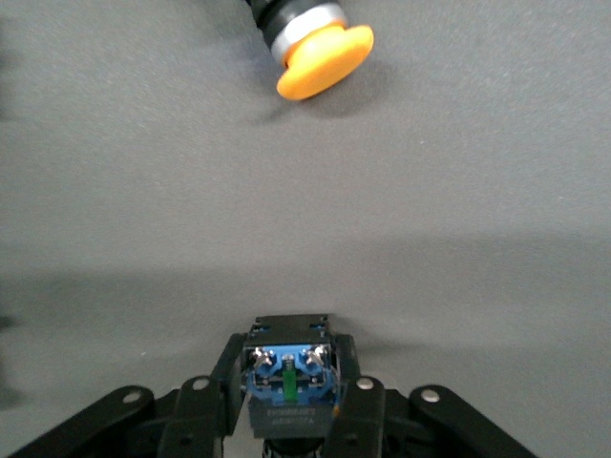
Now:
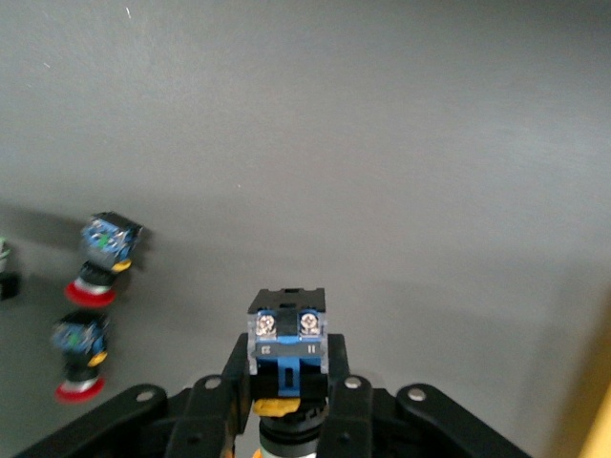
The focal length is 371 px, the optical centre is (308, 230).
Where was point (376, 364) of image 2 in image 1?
[548, 185]
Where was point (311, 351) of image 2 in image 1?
moved
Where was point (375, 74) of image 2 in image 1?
out of view
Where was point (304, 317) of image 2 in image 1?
moved
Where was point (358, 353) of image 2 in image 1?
[504, 171]
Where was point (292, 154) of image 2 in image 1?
out of view
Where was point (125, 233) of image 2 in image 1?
out of view
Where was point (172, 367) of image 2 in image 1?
[117, 321]
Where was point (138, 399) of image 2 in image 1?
on the gripper
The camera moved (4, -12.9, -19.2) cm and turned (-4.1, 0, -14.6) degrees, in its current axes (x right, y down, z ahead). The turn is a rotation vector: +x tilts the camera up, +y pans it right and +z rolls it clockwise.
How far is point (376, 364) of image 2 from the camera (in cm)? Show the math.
In image 1: (548, 185)
Lens distortion: small
With the camera's turn undone = (548, 185) rotated by (4.1, 0, 14.6) degrees = (556, 221)
Parallax in x = 556 - 376 = 180 px
Pixels from centre = 556 - 308 = 248 px
Depth = (focal length · move right - pixels from centre · move ahead) / parallax = (371 · 4 - 248 · (-19.2)) / 180 = (1484 - (-4761.6)) / 180 = 6245.6 / 180 = 34.7 cm
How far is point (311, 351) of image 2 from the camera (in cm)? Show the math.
In image 1: it moved, so can't triangulate
Depth by eye ≈ 13.8 cm
